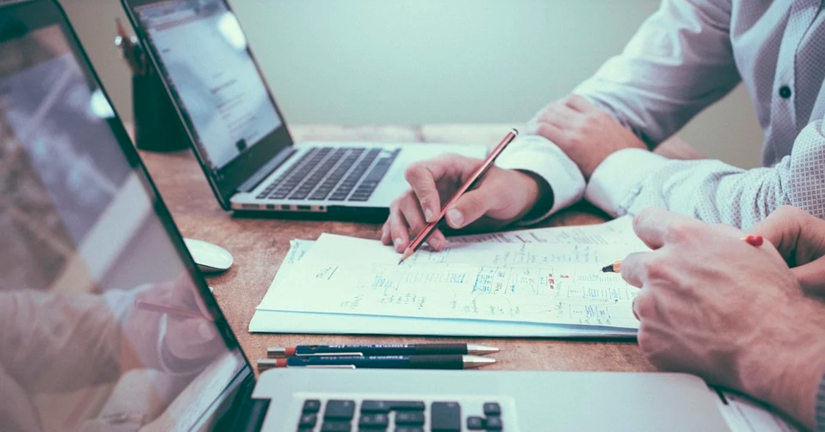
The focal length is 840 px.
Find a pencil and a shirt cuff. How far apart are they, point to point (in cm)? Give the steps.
Pencil: at (745, 239), depth: about 55.8 cm
Shirt cuff: at (546, 169), depth: about 79.6 cm
Offset across the image: about 11.1 cm
Depth offset = 79.6 - 55.8 = 23.8 cm
Straight-line distance = sqrt(offset across the image^2 + depth offset^2) = sqrt(11.1^2 + 23.8^2) = 26.3 cm
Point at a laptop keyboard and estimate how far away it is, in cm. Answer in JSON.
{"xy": [332, 175], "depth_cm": 86.6}
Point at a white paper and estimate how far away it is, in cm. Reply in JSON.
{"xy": [471, 279], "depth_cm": 64.3}
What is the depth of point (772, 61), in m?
0.87
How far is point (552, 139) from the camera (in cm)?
86.7
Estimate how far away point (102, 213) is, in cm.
48.1
